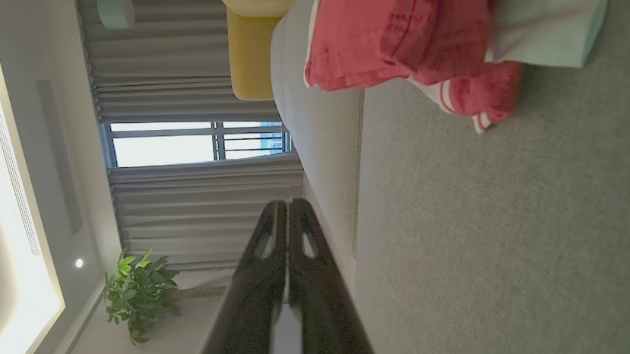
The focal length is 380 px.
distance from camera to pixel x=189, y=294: 3.55 m
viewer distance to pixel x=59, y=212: 3.30 m
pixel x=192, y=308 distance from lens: 3.62 m
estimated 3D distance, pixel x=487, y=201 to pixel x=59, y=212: 3.99 m
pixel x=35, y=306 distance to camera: 2.82 m
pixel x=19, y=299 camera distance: 2.63 m
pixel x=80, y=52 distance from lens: 3.27 m
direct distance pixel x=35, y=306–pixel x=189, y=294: 1.28 m
